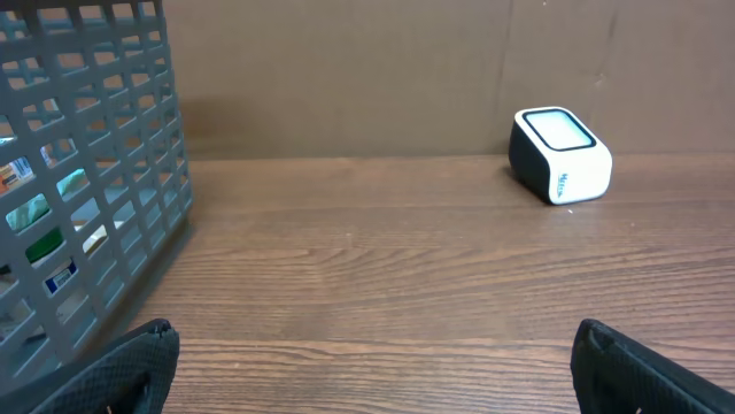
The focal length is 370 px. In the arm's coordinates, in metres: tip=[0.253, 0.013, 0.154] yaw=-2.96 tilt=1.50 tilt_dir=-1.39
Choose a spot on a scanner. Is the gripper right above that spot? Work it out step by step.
Scanner: at (559, 155)
Going straight down, the gripper lands: below the picture
Offset right in the picture ≈ 0.228 m
Offset up in the picture ≈ 0.355 m
Picture right, in the arm's axes = (cos(yaw), sin(yaw)) = (cos(-2.96), sin(-2.96)) = (-0.984, -0.181)
Picture up, in the arm's axes = (-sin(yaw), cos(yaw)) = (0.181, -0.984)
Move = offset right × picture right + offset up × picture up = 0.228 × (-0.984, -0.181) + 0.355 × (0.181, -0.984) = (-0.160, -0.391) m
New position = tip + move = (0.253, 0.013) + (-0.160, -0.391) = (0.093, -0.378) m
Distance to move = √((-0.160)² + (-0.391)²) = 0.422 m
Lined up (within 0.02 m)? 0.422 ≥ 0.02, so no
